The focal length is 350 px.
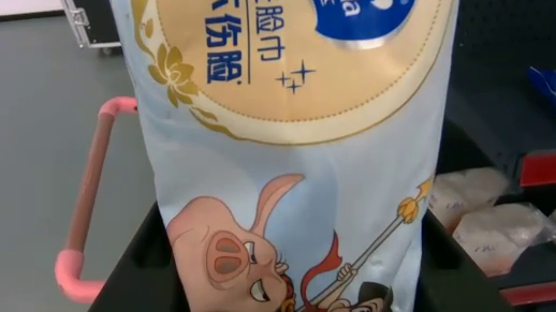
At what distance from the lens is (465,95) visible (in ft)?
1.923

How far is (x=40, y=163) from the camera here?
177.3 centimetres

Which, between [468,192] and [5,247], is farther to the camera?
[5,247]

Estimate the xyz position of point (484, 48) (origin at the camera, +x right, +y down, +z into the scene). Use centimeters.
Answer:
(38.8, -20.1, 70.2)

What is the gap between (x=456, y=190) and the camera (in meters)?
0.792

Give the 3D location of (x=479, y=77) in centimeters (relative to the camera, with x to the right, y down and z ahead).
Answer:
(33.9, -13.2, 62.7)

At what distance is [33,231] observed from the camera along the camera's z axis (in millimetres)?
1493

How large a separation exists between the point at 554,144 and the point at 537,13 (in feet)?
1.095

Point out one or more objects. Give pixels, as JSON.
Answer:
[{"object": "tall soft pack", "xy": [289, 138]}]

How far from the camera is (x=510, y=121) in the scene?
53.6 centimetres

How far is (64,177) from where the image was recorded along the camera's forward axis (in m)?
1.711

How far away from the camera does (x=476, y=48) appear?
70.3 cm

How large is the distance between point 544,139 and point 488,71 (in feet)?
0.609

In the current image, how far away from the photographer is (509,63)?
2.159 ft

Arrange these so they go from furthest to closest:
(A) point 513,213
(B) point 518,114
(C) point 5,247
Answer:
(C) point 5,247
(A) point 513,213
(B) point 518,114

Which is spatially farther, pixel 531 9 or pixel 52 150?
pixel 52 150

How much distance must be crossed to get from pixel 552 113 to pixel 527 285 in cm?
44.6

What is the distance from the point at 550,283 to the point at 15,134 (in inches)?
94.90
